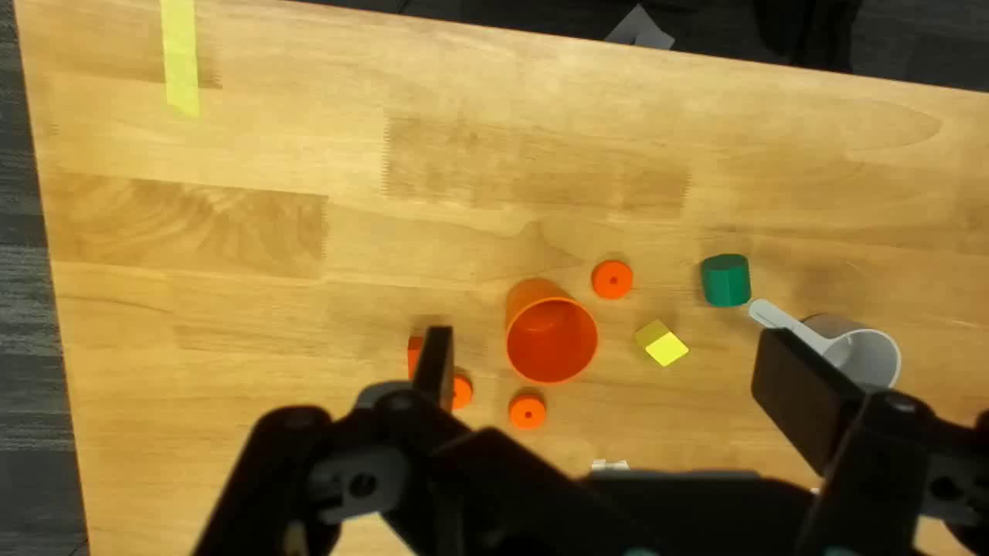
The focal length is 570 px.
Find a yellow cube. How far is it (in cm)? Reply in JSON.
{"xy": [657, 340], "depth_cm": 51.7}
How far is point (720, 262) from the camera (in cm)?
52.3
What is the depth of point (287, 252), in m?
0.494
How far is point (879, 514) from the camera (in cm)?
7.7
